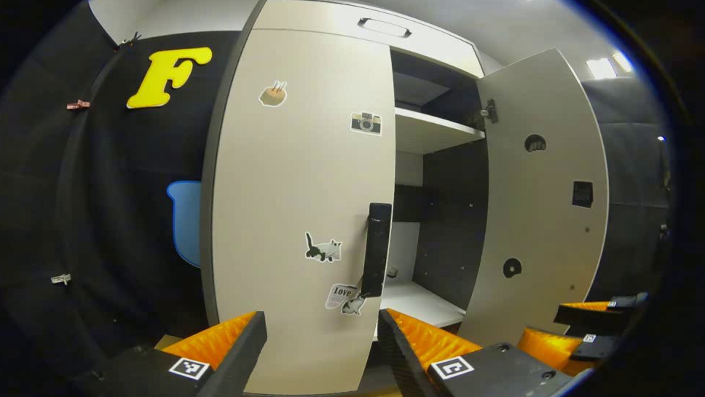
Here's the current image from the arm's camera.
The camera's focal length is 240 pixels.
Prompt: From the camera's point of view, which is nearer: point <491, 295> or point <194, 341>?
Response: point <194, 341>

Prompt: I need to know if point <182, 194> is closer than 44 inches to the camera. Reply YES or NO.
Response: YES

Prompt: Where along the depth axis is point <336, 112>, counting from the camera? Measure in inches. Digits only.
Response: 12.4

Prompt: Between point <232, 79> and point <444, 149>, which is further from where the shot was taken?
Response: point <444, 149>

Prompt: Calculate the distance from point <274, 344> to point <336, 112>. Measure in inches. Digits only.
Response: 16.3

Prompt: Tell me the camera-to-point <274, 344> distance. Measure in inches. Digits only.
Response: 11.1

